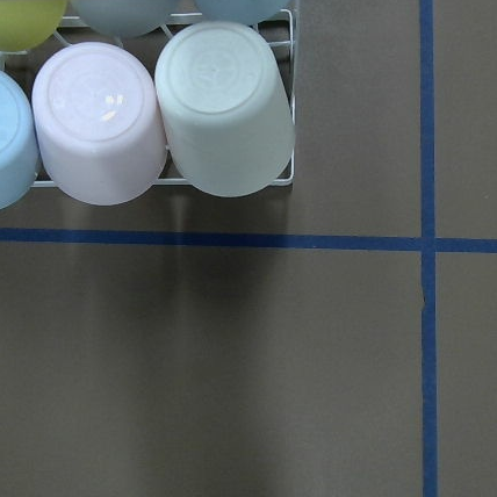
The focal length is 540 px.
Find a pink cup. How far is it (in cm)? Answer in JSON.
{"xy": [98, 119], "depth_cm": 24.8}
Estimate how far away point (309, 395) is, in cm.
37.7
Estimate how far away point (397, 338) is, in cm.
37.9
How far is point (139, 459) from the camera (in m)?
0.38
